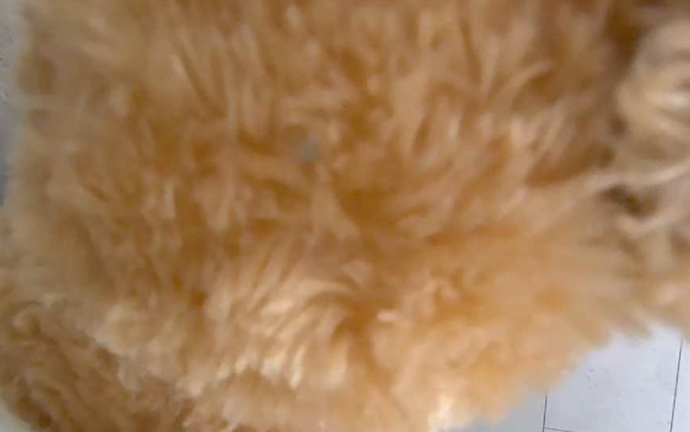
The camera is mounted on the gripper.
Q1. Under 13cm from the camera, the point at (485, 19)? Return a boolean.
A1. True

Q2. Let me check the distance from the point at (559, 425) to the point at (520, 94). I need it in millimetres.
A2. 745

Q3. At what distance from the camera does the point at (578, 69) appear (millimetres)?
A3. 57

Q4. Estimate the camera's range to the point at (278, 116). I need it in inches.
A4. 2.2

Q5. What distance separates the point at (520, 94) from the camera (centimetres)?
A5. 5.6

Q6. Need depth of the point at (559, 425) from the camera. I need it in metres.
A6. 0.701

